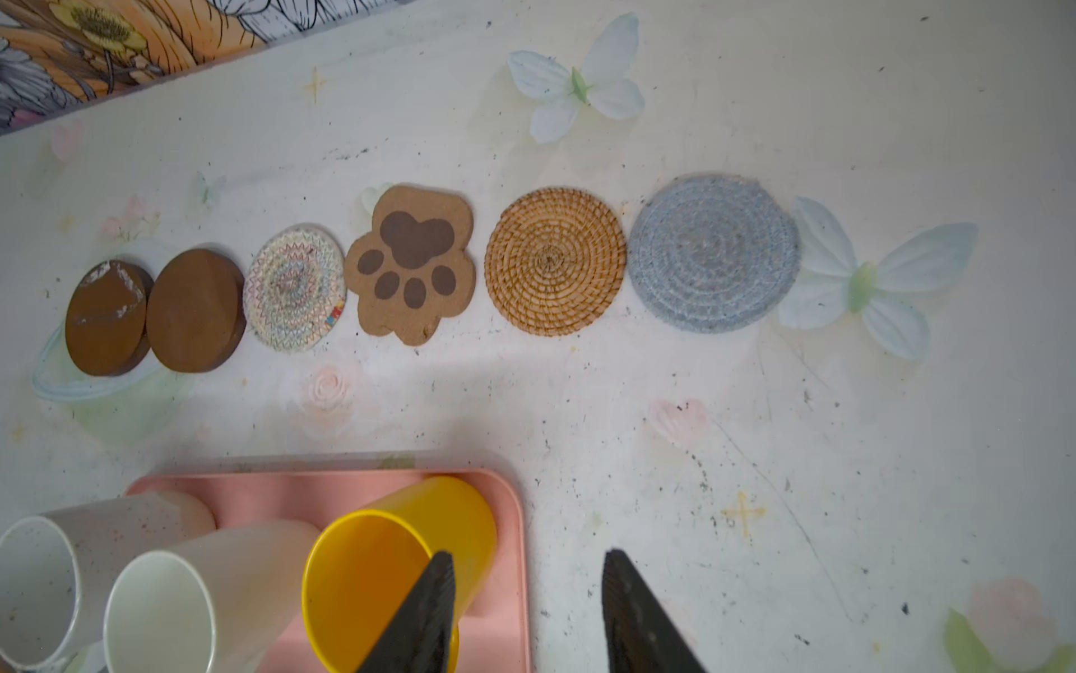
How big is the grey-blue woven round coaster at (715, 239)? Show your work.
Physical size ≈ 10.7 cm
Edge pixels: (651, 311), (770, 197)
Apparent size = √((770 - 651)² + (311 - 197)²) = 165 px
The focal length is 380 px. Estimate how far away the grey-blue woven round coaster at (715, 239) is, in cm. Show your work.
Distance = focal length · physical size / apparent size = 380 · 10.7 / 165 = 24.6 cm
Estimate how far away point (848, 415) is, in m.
0.24
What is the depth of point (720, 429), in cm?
25.2
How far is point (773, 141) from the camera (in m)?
0.26
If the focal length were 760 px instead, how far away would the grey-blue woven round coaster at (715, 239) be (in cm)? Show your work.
Distance = focal length · physical size / apparent size = 760 · 10.7 / 165 = 49.3 cm
